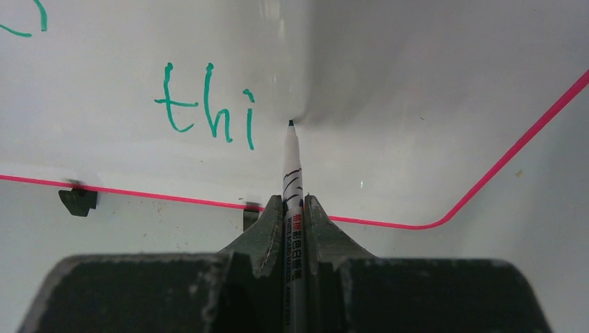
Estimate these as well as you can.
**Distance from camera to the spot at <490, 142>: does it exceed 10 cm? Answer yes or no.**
yes

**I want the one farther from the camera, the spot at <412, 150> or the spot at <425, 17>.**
spot at <412, 150>

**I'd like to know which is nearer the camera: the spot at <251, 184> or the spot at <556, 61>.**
spot at <556, 61>

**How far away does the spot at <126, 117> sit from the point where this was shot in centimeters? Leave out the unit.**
18.8

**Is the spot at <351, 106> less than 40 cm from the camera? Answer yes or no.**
yes

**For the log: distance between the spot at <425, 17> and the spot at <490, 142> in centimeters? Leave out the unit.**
9.5

